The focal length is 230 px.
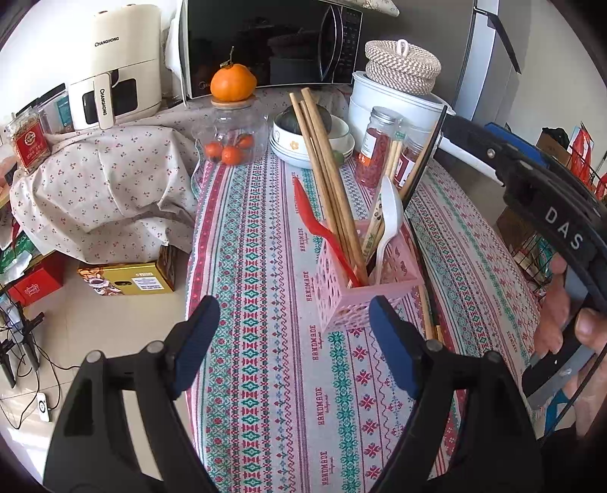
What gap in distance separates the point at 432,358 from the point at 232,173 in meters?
0.41

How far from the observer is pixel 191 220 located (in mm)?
613

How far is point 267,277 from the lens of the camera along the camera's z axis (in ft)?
0.92

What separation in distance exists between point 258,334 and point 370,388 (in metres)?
0.13

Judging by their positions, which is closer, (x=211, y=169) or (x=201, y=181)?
(x=211, y=169)

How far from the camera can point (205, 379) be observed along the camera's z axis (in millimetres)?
191

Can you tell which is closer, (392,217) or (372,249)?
(392,217)

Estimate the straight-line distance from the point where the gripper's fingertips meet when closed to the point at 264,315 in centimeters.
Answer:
13.1

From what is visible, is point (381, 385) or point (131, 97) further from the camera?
point (131, 97)

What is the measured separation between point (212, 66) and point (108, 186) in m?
0.33

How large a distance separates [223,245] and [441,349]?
280 mm

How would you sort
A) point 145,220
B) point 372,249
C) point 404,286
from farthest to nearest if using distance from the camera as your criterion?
point 145,220, point 372,249, point 404,286

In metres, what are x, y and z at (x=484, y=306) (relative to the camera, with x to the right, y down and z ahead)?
(0.296, 0.106, 0.259)

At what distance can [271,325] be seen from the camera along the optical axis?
0.787ft

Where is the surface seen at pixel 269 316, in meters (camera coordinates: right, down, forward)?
(-0.026, 0.086, 0.247)

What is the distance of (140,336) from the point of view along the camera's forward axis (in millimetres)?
476

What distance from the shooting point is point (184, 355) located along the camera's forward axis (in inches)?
2.74

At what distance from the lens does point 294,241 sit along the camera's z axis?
0.32 meters

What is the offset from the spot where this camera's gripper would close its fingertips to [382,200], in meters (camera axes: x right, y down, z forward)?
(0.076, -0.068, 0.057)

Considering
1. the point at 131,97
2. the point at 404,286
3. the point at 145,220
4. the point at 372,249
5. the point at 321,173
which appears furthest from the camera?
the point at 145,220

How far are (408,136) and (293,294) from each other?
319 mm

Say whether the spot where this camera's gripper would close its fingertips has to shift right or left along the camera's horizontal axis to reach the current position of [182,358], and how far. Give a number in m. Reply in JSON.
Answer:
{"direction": "left", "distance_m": 0.039}

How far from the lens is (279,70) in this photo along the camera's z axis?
1.441 ft

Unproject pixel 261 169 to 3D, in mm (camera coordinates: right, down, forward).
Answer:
(-60, -129, 422)

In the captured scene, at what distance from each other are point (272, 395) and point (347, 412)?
0.252 ft

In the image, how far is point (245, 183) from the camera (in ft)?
1.29

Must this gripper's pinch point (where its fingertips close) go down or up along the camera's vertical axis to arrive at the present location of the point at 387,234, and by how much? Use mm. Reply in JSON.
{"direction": "up", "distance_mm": 39}
